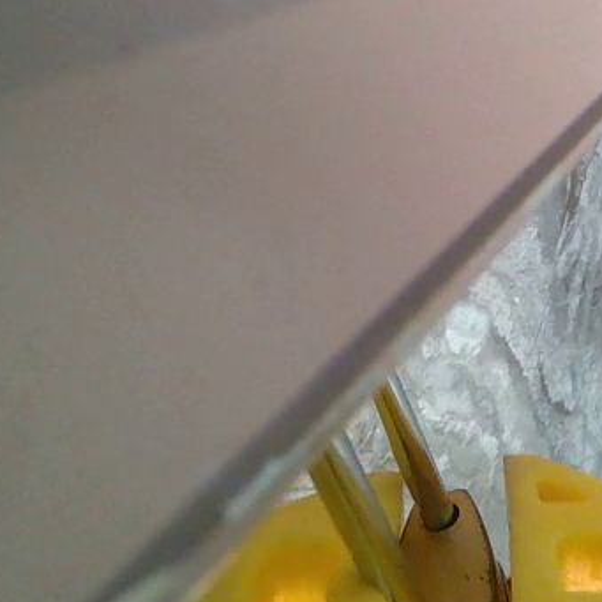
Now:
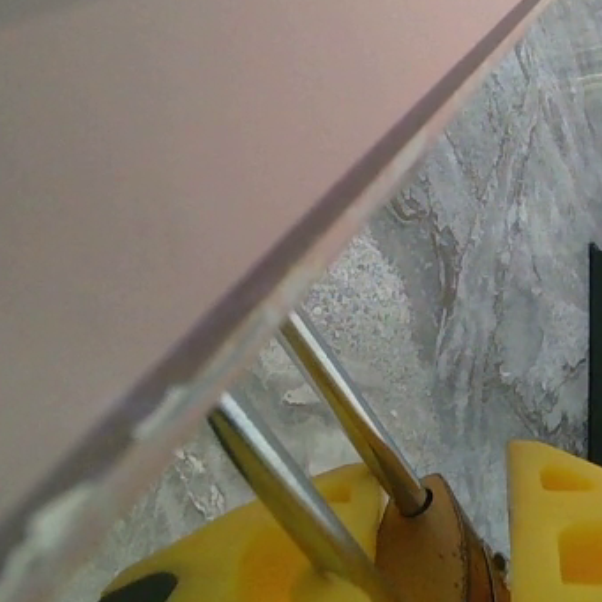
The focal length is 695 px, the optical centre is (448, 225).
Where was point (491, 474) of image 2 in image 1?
[592, 372]
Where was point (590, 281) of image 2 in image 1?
out of view
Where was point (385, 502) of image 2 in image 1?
on the gripper
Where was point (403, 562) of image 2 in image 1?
on the gripper
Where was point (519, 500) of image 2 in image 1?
on the gripper
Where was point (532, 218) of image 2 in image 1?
out of view
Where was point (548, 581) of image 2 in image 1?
on the gripper
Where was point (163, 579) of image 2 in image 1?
on the gripper
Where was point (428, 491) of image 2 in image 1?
on the gripper
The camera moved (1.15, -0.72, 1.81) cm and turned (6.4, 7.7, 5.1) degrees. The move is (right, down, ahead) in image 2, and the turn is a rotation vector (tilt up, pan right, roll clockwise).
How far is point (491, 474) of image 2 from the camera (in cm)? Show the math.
Same point in image 1: (592, 372)
Lens distortion: small
With the camera's turn undone = (592, 372) rotated by (-6.4, -7.7, -5.1) degrees = (515, 442)
Disparity in y = 442 − 474 = -32 px
Pixels from centre = 442 − 225 = 217 px
Depth = (focal length × move down − pixels from centre × move ahead) / disparity = (695 × (-0.72) − 217 × 1.81) / (-32) = (-500.4 − 392.77) / (-32) = -893.17 / (-32) = 27.9 cm
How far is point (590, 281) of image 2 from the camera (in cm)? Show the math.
Same point in image 1: out of view, so can't triangulate
Estimated depth ≈ 43.3 cm
